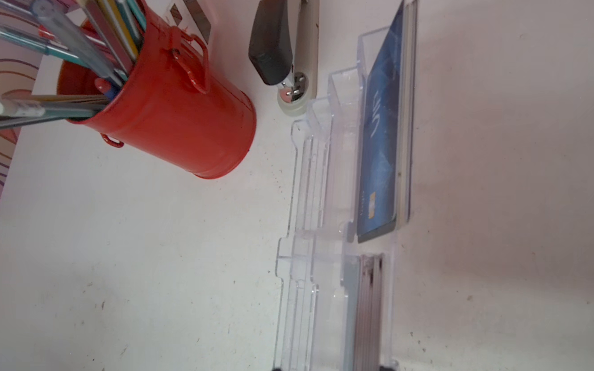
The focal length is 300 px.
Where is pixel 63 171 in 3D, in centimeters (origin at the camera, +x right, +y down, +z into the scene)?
(-31.3, -1.5, 44.5)

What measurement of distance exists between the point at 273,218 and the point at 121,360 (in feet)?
0.679

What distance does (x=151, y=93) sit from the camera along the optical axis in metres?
0.217

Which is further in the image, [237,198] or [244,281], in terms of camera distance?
[237,198]

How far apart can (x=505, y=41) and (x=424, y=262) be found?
0.159 m

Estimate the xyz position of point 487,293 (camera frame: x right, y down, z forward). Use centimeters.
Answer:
(11.8, 6.3, 16.9)

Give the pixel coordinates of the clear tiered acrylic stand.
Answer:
[310, 225]

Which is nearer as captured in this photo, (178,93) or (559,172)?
(559,172)

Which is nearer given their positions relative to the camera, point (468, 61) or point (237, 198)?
point (468, 61)

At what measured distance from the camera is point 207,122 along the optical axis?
25.7 cm

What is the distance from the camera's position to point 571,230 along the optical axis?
158 mm

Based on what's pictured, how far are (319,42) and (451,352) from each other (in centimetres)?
26.4

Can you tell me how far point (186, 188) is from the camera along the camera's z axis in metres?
0.322

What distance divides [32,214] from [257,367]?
414 millimetres

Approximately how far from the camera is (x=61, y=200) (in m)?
0.429

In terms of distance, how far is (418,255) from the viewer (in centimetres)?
19.5

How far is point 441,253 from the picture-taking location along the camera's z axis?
189 mm

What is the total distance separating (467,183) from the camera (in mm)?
193
